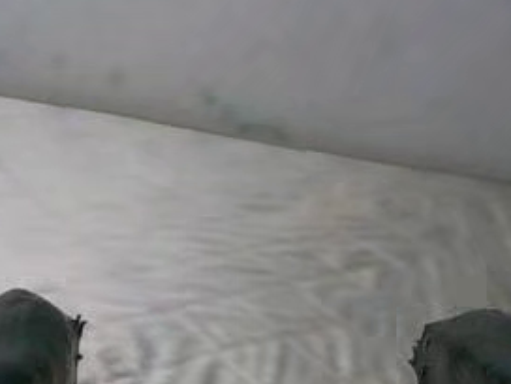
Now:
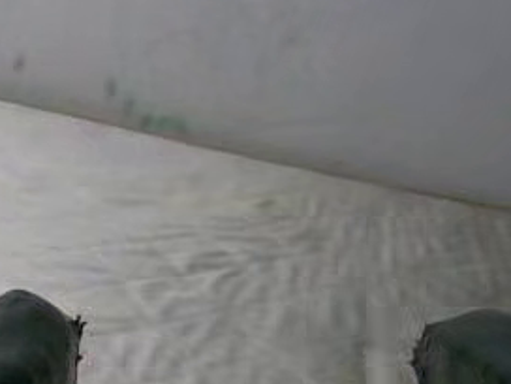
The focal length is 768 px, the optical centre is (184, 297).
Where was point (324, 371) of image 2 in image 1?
hidden
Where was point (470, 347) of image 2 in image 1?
on the gripper
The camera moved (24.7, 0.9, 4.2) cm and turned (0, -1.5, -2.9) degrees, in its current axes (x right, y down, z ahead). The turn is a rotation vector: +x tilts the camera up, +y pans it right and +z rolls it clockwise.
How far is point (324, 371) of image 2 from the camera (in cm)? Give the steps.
Same point in image 1: hidden, so can't triangulate
Depth by eye ≈ 85.5 cm
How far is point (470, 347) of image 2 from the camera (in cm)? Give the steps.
Same point in image 1: it moves with the camera, so can't triangulate
Depth by eye ≈ 8.9 cm
